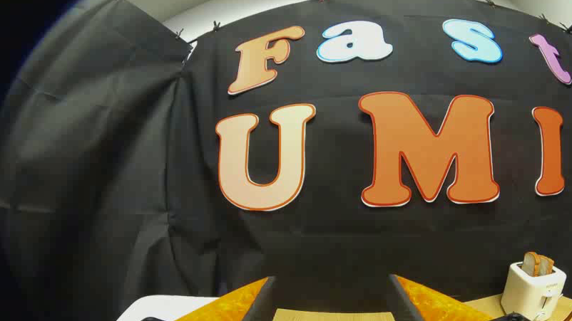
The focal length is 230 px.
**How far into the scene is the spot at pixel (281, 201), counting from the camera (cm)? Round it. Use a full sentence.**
The spot at pixel (281, 201) appears at a camera distance of 58 cm.

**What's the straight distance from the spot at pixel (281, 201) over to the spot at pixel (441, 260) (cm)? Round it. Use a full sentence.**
The distance separating the spot at pixel (281, 201) and the spot at pixel (441, 260) is roughly 47 cm.

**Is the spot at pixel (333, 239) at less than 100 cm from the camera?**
yes

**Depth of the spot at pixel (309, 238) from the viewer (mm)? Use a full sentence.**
Looking through the camera, the spot at pixel (309, 238) is about 555 mm away.

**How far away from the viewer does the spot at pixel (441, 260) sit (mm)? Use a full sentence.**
The distance from the camera to the spot at pixel (441, 260) is 436 mm.

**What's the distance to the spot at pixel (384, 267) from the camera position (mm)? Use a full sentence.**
The z-distance from the camera to the spot at pixel (384, 267) is 477 mm.

